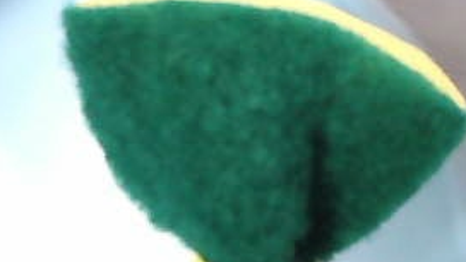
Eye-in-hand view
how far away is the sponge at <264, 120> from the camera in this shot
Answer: Around 4.9 in.
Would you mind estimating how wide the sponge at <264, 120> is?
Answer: Around 2.3 in across.
